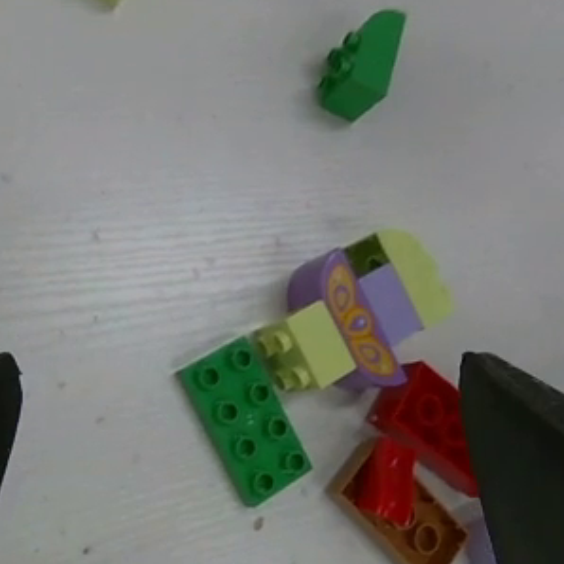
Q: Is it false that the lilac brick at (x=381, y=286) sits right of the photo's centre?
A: no
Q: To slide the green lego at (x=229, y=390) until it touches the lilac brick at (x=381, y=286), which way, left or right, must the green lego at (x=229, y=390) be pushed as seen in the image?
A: right
